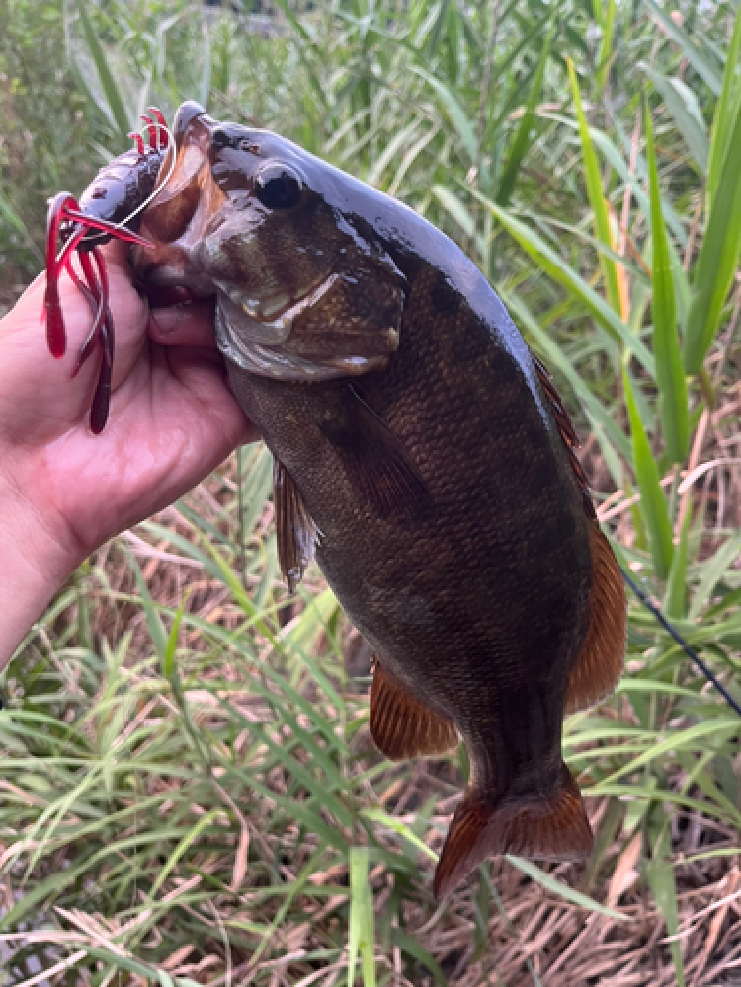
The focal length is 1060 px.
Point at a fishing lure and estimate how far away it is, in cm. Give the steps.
Pixel: (95, 229)
Edges: (91, 427), (151, 107)
Apparent size = sqrt((151 - 91)^2 + (427 - 107)^2) = 326 px
Real size ≈ 13.0 cm
Depth = focal length * real size / apparent size = 1060 * 13.0 / 326 = 42.3 cm
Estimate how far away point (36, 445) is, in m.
0.493
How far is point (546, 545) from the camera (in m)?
0.455
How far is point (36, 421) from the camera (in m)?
0.485
